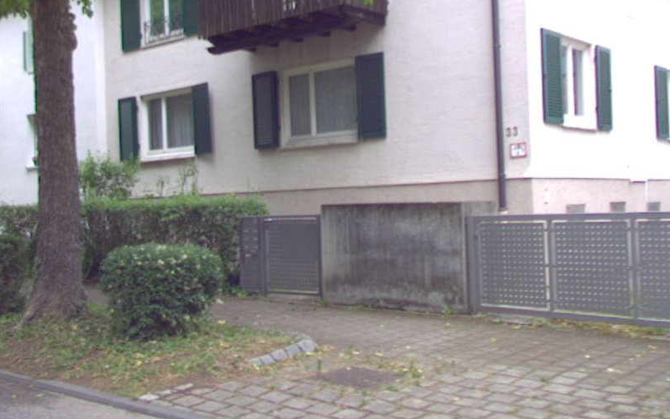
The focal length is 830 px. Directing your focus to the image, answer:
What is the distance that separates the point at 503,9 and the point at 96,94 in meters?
9.65

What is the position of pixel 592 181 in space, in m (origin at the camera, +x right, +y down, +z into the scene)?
(4.08, -0.45, 13.59)

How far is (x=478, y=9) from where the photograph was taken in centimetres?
1249

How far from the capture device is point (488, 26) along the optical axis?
12.4 meters

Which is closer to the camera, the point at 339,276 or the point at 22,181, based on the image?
the point at 339,276

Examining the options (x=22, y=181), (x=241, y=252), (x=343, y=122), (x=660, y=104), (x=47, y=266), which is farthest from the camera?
(x=22, y=181)

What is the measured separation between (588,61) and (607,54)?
1.61 ft

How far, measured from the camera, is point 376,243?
399 inches

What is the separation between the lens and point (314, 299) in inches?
441

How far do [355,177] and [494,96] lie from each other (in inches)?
109

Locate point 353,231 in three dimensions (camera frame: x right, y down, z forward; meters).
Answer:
(0.22, 0.27, 10.34)

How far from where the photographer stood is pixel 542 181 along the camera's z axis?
39.8ft

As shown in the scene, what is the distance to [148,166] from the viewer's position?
17075mm

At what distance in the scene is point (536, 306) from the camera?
8992 millimetres

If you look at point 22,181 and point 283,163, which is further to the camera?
point 22,181

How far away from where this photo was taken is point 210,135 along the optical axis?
15.9m

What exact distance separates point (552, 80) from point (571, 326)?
16.1 feet

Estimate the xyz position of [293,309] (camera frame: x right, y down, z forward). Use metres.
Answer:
(-0.52, 1.18, 10.14)

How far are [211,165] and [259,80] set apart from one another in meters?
2.02

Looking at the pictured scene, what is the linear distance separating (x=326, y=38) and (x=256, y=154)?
2524 millimetres

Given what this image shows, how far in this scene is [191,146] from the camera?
55.7 feet

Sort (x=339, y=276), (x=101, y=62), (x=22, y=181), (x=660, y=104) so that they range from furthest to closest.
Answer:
(x=22, y=181)
(x=101, y=62)
(x=660, y=104)
(x=339, y=276)

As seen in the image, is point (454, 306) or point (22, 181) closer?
point (454, 306)
